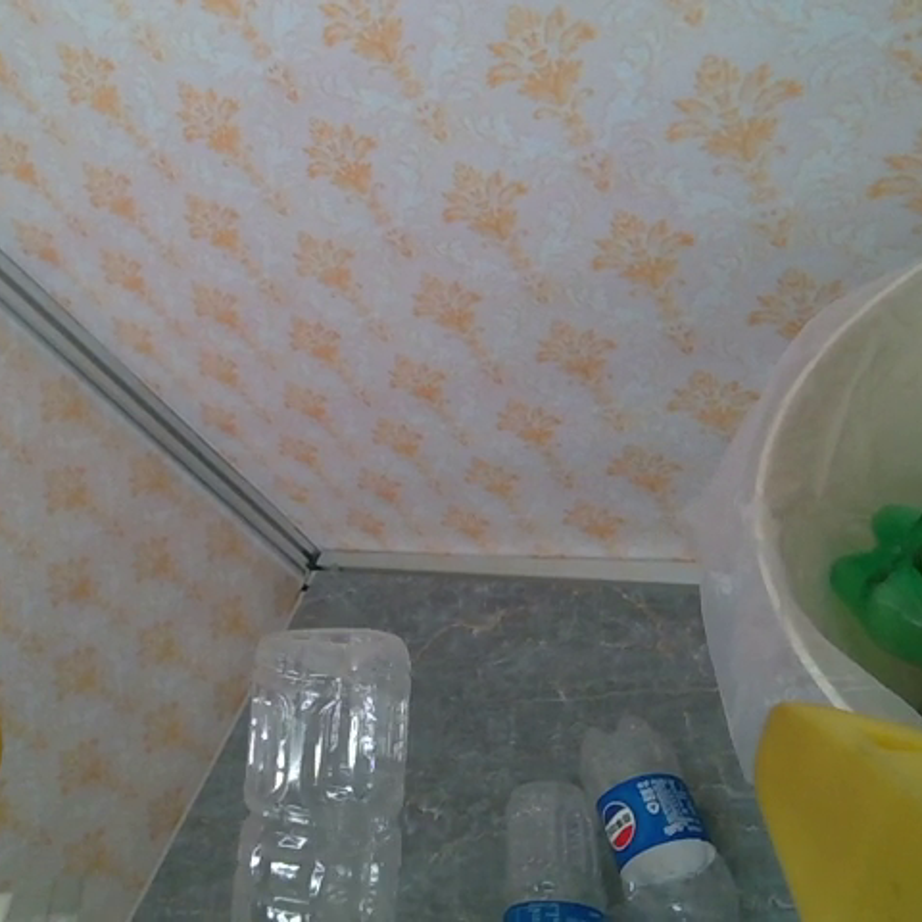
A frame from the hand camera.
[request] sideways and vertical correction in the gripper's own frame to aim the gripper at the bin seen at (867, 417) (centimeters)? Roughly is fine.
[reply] The sideways and vertical offset from the gripper's axis to the bin seen at (867, 417) is 19 cm right and 4 cm down.
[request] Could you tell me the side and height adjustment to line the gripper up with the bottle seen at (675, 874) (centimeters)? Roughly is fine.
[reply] You point straight at the bottle seen at (675, 874) after moving 17 cm right and 33 cm down.
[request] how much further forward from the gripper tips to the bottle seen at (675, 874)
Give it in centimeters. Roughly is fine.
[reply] The fingertips would draw even with the bottle seen at (675, 874) after a forward move of 21 cm.
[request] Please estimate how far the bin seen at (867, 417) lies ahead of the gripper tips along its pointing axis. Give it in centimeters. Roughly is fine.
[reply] In the gripper's forward direction, the gap from the tips to the bin measures 21 cm.
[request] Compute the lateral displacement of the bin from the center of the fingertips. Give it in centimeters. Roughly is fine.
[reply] In the left-right direction, the bin is displaced from the claw by 19 cm right.
